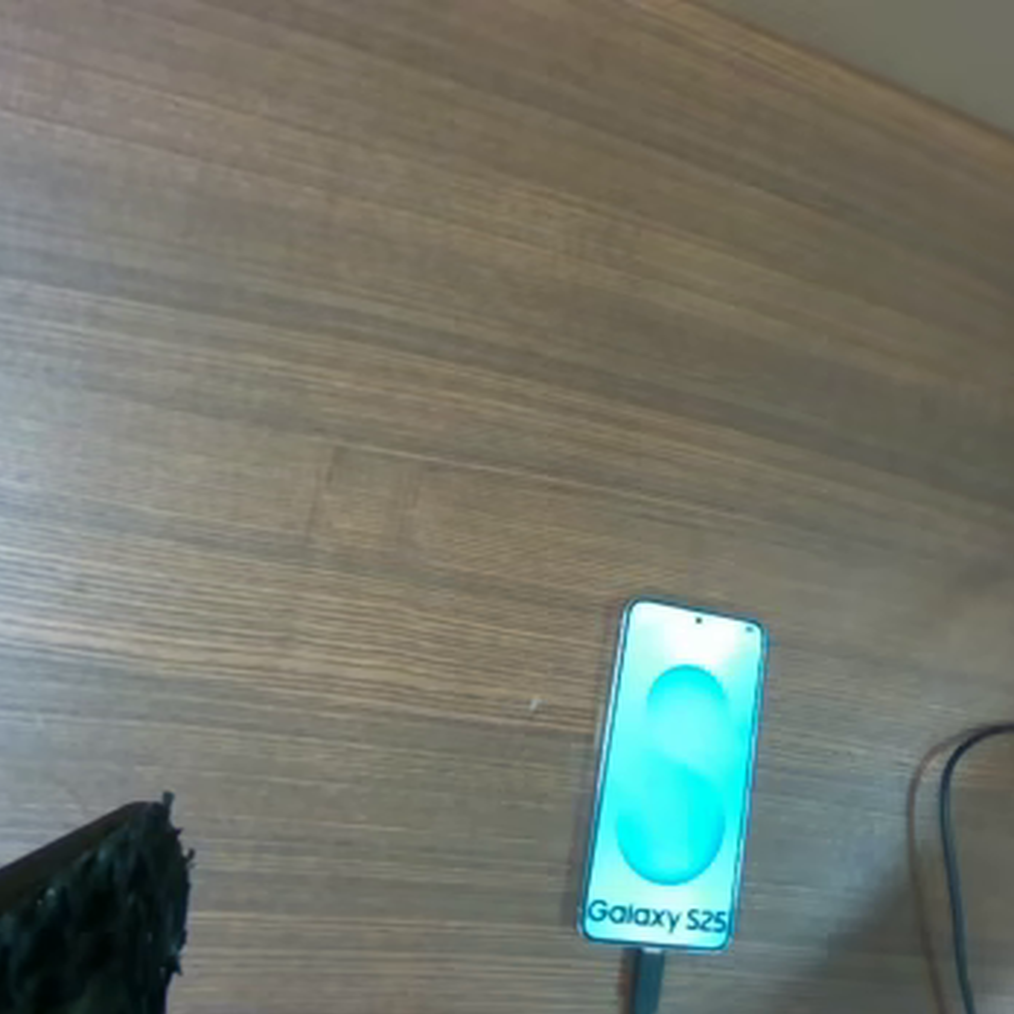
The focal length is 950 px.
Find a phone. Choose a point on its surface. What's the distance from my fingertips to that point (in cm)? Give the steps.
Where the fingertips would meet: pixel (633, 860), depth ≈ 9.5 cm
Phone: pixel (662, 872), depth ≈ 40.6 cm
Forward = object depth - fingertip depth = 40.6 - 9.5 = 31.1 cm
Right of the fingertips ≈ 0.9 cm
Down from the fingertips ≈ 11.5 cm
Straight-line distance = √(forward² + right² + down²) = √(31.1² + 0.9² + 11.5²) = 33.2 cm
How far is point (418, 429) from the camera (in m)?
0.411
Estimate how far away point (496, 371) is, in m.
0.429
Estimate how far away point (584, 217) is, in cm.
46.0
